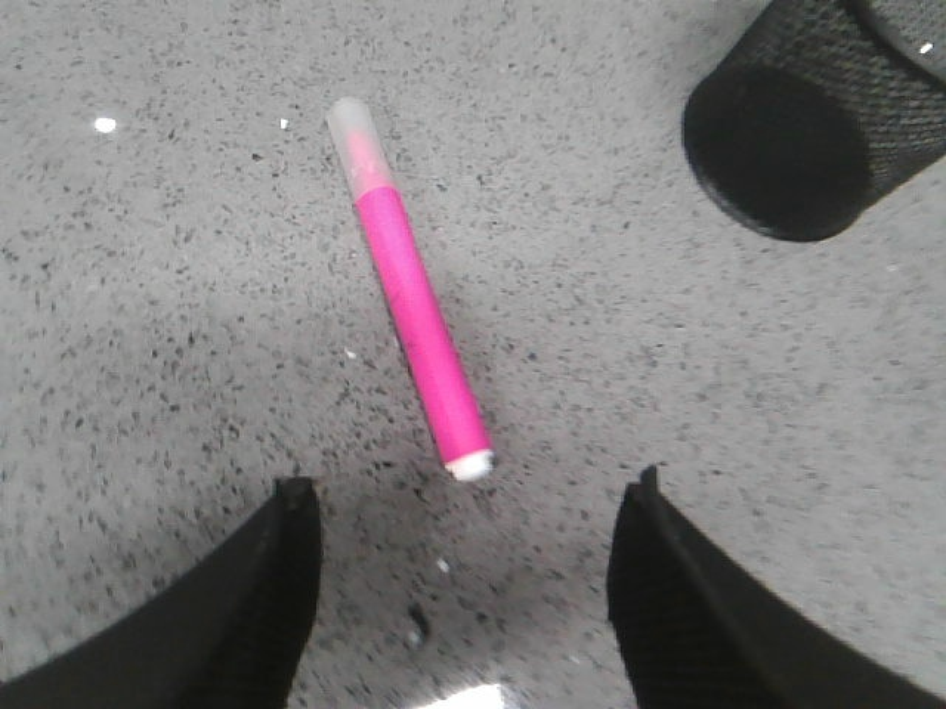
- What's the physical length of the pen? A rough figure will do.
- 0.14 m.
